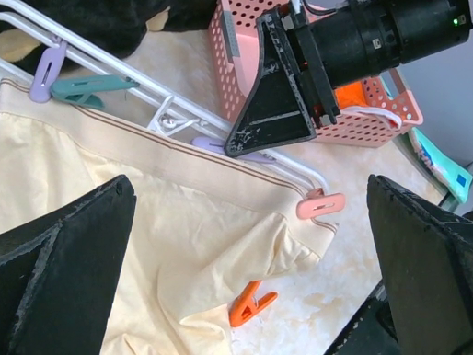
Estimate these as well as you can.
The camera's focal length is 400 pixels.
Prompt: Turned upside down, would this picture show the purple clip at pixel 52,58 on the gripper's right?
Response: Yes.

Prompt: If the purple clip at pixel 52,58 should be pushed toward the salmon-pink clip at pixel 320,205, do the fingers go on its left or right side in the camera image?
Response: Left.

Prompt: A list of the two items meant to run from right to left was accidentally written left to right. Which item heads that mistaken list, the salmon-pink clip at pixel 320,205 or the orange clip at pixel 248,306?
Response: The orange clip.

